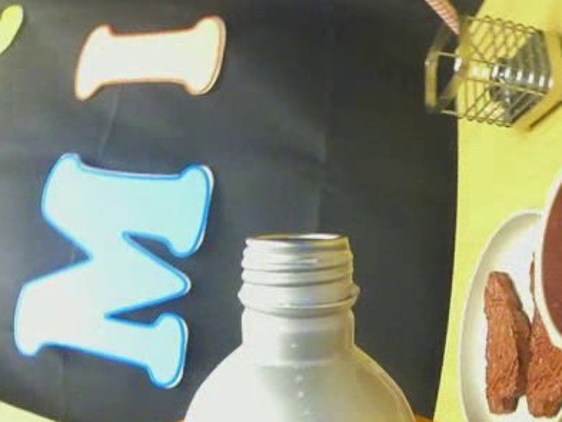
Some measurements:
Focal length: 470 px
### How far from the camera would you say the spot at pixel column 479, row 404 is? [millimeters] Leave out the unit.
337

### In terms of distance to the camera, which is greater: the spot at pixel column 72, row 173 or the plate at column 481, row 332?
spot at pixel column 72, row 173

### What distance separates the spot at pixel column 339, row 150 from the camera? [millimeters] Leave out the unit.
649

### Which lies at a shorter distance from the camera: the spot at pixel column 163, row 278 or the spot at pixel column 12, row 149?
spot at pixel column 163, row 278

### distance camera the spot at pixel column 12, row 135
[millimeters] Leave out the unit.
714

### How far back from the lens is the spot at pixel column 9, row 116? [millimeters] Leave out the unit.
729

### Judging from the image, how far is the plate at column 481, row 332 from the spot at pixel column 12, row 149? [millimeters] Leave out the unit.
759

